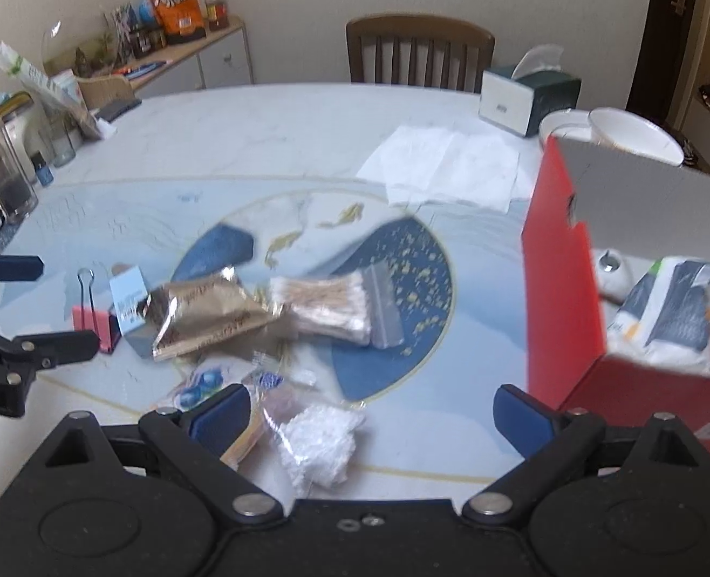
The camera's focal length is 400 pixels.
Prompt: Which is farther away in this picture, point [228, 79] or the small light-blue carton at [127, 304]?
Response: point [228, 79]

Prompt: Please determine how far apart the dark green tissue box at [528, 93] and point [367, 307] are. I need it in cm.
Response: about 36.9 centimetres

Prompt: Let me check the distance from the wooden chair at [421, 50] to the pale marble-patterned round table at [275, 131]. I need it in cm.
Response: about 82.4 centimetres

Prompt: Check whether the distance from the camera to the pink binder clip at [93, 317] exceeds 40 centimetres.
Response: nope

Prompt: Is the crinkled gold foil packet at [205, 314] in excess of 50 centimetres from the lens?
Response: nope

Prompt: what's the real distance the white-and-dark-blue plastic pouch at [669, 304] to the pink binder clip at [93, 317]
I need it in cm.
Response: about 44.9 centimetres

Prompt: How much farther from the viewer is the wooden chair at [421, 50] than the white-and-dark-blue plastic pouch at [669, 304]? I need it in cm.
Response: about 84.9 centimetres

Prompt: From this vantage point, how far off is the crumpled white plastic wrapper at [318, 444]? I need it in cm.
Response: about 20.3 centimetres

